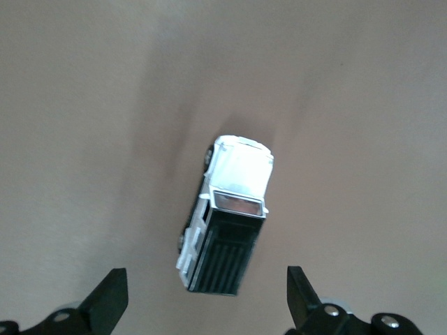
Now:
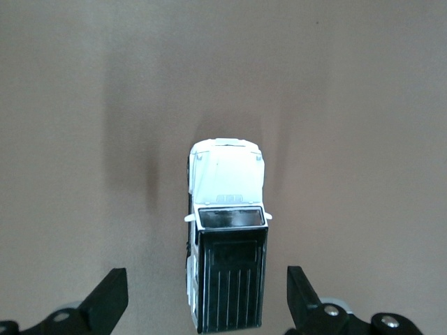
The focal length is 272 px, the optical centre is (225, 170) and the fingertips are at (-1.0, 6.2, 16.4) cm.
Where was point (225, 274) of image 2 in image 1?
[223, 248]
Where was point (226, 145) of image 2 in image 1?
[247, 144]
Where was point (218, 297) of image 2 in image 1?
[211, 265]
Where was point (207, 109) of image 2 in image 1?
[235, 110]
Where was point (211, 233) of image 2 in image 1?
[221, 212]
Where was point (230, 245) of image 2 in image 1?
[233, 226]
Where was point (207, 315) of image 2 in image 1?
[198, 277]
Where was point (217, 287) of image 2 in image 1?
[212, 257]
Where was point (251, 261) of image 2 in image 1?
[245, 242]
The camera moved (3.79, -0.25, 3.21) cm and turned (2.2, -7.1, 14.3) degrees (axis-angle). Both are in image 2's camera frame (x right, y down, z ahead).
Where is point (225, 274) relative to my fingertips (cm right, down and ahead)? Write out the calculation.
In image 1: (223, 248)
Lens distortion: small
Without the rotation = (223, 248) rotated by (-2.2, 7.1, -14.3) degrees = (278, 254)
Parallax in x = 278 − 225 = 53 px
Pixels from centre = 278 − 225 = 53 px
Depth = (focal length × move right − pixels from centre × move ahead) / parallax = (272 × 3.79 − 53 × 3.21) / 53 = (1030.88 − 170.13) / 53 = 860.75 / 53 = 16.2 cm
Right of the camera = (x − centre x) × depth / focal length = (225 − 225) × 16.2 / 272 = 0.0 cm
Down from the camera = (y − centre y) × depth / focal length = (274 − 170) × 16.2 / 272 = 6.2 cm
Offset = (right, down, depth) − fingertips = (0.0, 6.2, 16.2) − (-1.0, 6.2, 16.4) = (1.0, 0.0, -0.2) cm
Between the fingers? yes
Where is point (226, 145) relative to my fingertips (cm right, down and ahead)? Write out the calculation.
In image 1: (247, 144)
Lens distortion: small
Without the rotation = (247, 144) rotated by (-2.2, 7.1, -14.3) degrees = (275, 145)
Parallax in x = 275 − 226 = 49 px
Pixels from centre = 275 − 225 = 50 px
Depth = (focal length × move right − pixels from centre × move ahead) / parallax = (272 × 3.79 − 50 × 3.21) / 49 = (1030.88 − 160.5) / 49 = 870.38 / 49 = 17.8 cm
Right of the camera = (x − centre x) × depth / focal length = (226 − 225) × 17.8 / 272 = 0.1 cm
Down from the camera = (y − centre y) × depth / focal length = (145 − 170) × 17.8 / 272 = -1.6 cm
Offset = (right, down, depth) − fingertips = (0.1, -1.6, 17.8) − (-1.0, 6.2, 16.4) = (1.1, -7.8, 1.4) cm
Between the fingers? no
